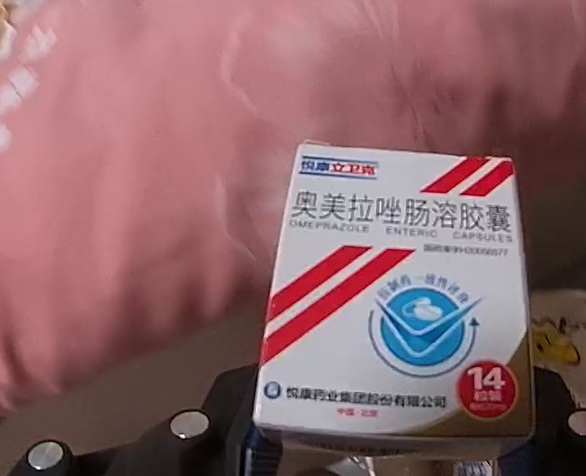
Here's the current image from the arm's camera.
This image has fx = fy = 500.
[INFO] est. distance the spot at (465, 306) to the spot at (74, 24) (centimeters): 26.0
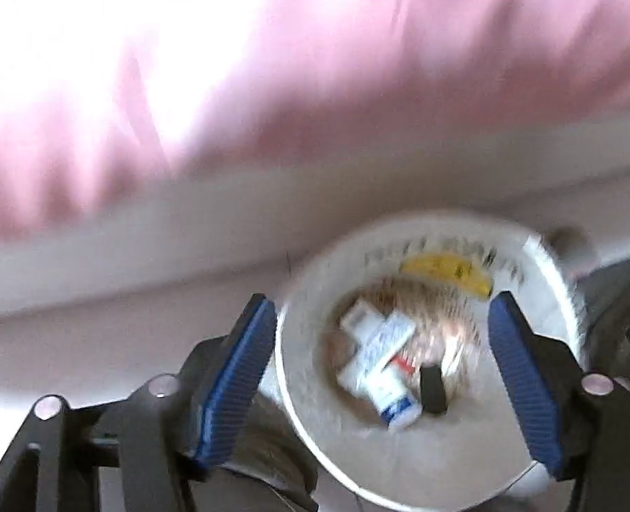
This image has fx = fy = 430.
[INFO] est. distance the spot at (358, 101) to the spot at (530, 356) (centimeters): 7.7
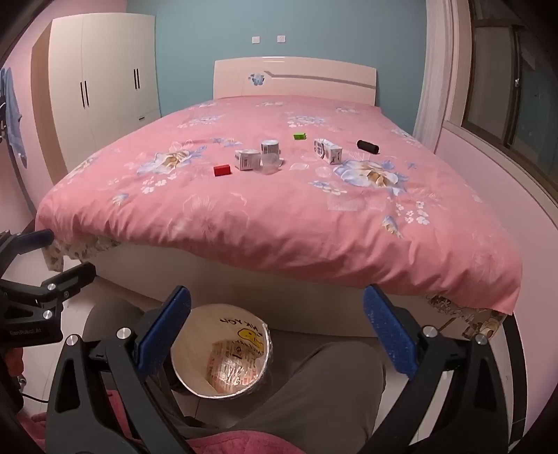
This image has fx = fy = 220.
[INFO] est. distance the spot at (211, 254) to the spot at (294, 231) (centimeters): 15.7
